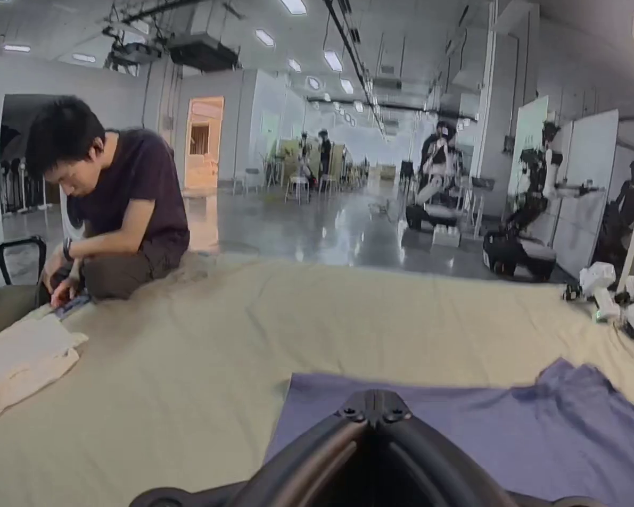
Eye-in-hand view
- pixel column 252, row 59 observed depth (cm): 638
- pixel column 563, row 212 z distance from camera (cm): 259
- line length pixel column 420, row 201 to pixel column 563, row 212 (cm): 188
